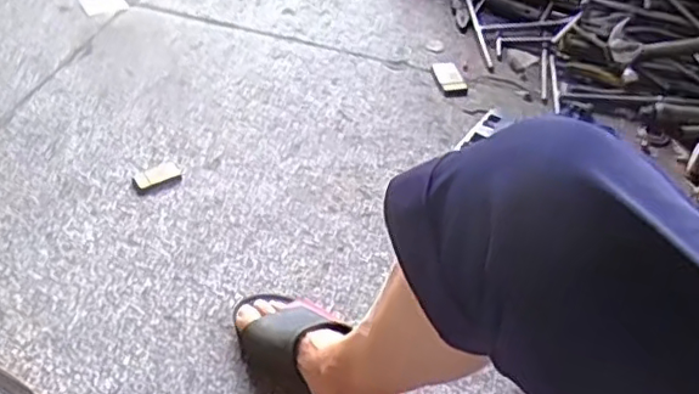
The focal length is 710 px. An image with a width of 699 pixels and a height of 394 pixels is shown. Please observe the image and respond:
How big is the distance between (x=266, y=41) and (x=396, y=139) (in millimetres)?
317

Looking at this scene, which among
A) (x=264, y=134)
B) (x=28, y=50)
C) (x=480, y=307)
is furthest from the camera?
(x=28, y=50)

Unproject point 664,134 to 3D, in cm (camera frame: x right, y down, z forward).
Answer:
(48.8, -9.7, 110.2)

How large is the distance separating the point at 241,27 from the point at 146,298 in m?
0.591

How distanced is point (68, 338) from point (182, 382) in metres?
0.138

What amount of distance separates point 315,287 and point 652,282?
0.544 metres

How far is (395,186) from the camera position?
43.6 centimetres

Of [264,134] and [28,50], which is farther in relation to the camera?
[28,50]

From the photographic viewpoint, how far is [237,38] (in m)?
1.197

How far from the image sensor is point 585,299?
346 millimetres

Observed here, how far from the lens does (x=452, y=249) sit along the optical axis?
1.227 feet

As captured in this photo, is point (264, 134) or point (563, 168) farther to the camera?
point (264, 134)

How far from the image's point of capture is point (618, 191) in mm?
321

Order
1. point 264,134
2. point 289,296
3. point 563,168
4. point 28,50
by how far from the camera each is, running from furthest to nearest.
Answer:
point 28,50 > point 264,134 > point 289,296 > point 563,168

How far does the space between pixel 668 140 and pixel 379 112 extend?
0.445 m

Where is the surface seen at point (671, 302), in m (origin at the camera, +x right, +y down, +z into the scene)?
(0.150, 0.049, 0.331)

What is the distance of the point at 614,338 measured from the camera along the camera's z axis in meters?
0.351

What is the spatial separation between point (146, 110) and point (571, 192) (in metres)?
0.844

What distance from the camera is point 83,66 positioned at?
112.7 cm

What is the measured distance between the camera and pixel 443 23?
1281 millimetres

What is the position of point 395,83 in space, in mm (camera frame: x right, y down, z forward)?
(75, -184, 1152)

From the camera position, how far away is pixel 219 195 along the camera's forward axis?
0.936 meters

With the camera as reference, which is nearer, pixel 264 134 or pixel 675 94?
pixel 264 134
